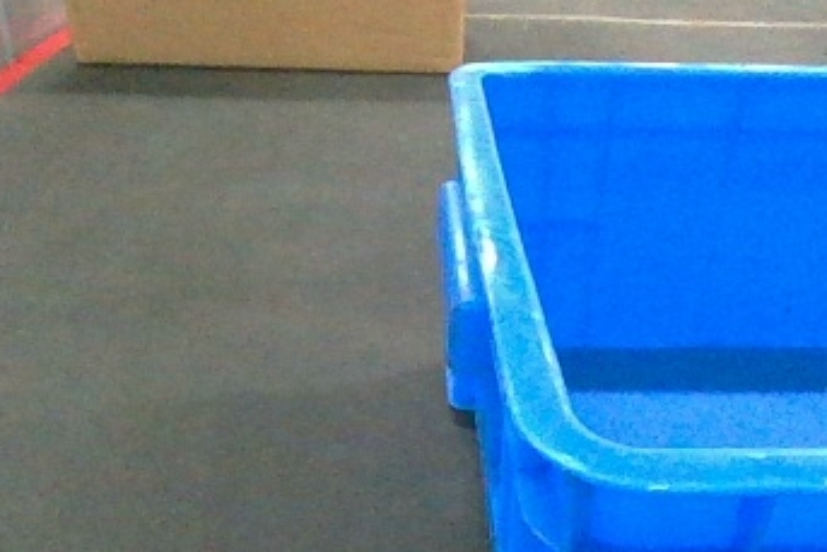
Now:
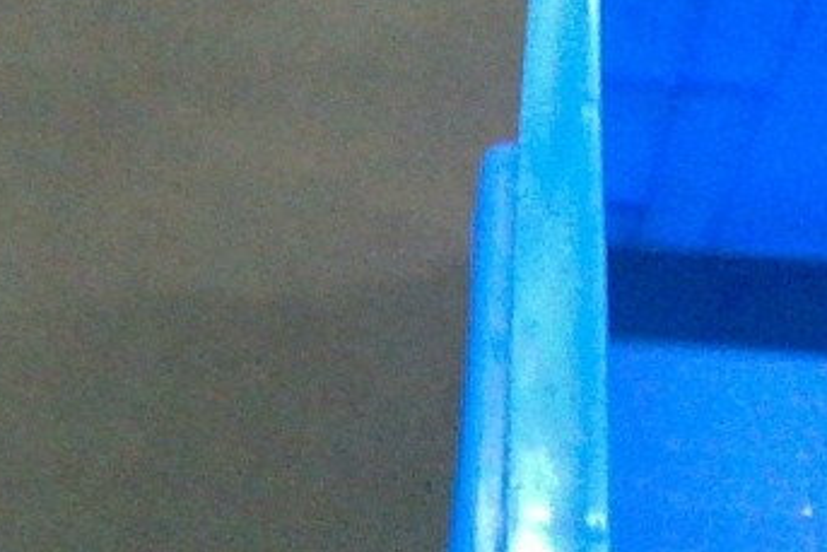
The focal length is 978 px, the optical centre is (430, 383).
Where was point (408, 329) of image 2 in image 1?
[386, 401]
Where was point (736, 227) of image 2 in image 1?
[596, 326]
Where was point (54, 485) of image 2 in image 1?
[149, 489]
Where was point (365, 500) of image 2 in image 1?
[369, 482]
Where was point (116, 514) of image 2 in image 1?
[196, 500]
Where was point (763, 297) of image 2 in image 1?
[620, 368]
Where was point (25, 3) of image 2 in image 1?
[90, 260]
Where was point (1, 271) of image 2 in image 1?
[94, 389]
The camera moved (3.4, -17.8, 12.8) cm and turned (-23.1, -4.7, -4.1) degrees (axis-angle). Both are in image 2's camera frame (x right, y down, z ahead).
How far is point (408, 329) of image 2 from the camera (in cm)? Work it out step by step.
Same point in image 1: (386, 401)
Lens distortion: small
Corrected for the turn = (386, 401) rotated by (23.1, 4.7, 4.1) degrees = (481, -13)
Parallax in y = -13 - 329 = -342 px
Pixels from centre = -13 - 383 = -396 px
Depth = (focal length · move down - pixels from centre · move ahead) / parallax = (978 · (-17.8) - (-396) · 12.8) / (-342) = (-17408.4 - (-5068.8)) / (-342) = -12339.6 / (-342) = 36.1 cm
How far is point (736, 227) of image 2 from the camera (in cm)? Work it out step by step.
Same point in image 1: (596, 326)
Lens distortion: small
Corrected for the turn = (596, 326) rotated by (23.1, 4.7, 4.1) degrees = (724, -91)
Parallax in y = -91 - 227 = -318 px
Pixels from centre = -91 - 383 = -474 px
Depth = (focal length · move down - pixels from centre · move ahead) / parallax = (978 · (-17.8) - (-474) · 12.8) / (-318) = (-17408.4 - (-6067.2)) / (-318) = -11341.2 / (-318) = 35.7 cm
